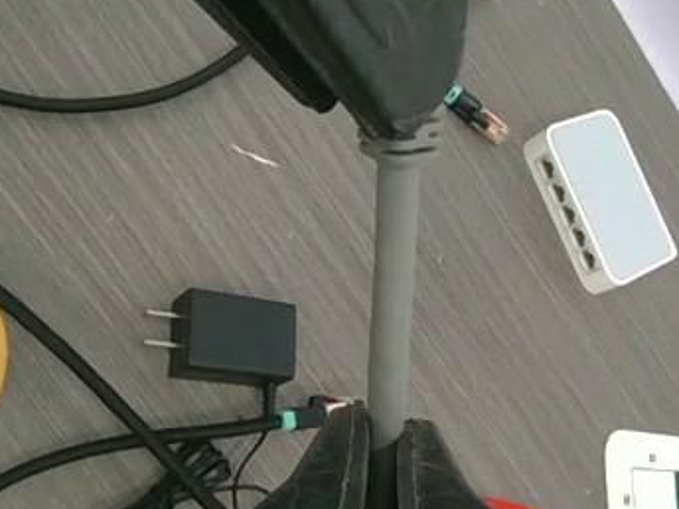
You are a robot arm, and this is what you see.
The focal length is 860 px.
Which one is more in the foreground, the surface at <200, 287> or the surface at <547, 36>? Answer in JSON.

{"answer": "surface at <200, 287>"}

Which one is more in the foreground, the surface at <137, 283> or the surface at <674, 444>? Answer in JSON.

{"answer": "surface at <137, 283>"}

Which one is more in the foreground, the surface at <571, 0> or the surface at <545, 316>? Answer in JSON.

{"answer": "surface at <545, 316>"}

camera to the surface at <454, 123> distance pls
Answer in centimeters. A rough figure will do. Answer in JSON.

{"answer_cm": 50}

